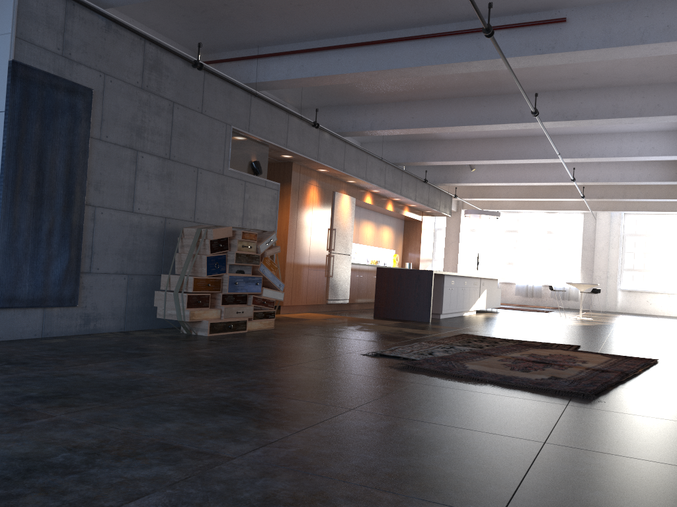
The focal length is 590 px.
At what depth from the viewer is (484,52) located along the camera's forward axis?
703 cm

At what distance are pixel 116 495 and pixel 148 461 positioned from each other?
360mm

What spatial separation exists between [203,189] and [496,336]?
4.72 metres

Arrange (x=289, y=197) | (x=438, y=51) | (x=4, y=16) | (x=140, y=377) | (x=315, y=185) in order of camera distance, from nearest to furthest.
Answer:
(x=140, y=377) < (x=4, y=16) < (x=438, y=51) < (x=289, y=197) < (x=315, y=185)

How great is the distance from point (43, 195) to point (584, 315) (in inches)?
603

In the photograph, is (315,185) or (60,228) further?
(315,185)

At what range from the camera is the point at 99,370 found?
418cm

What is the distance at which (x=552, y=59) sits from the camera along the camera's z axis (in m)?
6.86

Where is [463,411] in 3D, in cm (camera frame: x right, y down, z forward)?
(62, 90, 360)

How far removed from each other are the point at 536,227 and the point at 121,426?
2225 cm

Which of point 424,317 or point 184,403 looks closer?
point 184,403

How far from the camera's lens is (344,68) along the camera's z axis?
25.7 ft

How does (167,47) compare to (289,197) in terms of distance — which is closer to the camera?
(167,47)

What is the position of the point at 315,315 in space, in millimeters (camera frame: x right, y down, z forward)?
(-873, 897, 10574)

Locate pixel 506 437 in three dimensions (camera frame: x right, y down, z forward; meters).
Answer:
(0.75, 0.90, 3.06)

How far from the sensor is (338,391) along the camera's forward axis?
3.98 meters

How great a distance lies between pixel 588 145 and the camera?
11935 mm

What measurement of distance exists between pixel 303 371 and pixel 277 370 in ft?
0.70

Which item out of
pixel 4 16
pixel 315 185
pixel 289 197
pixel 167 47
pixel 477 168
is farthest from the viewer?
pixel 477 168

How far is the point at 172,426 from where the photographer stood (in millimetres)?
2871

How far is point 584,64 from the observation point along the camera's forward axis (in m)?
8.26

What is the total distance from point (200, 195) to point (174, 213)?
0.53m

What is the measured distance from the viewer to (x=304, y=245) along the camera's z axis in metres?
10.9
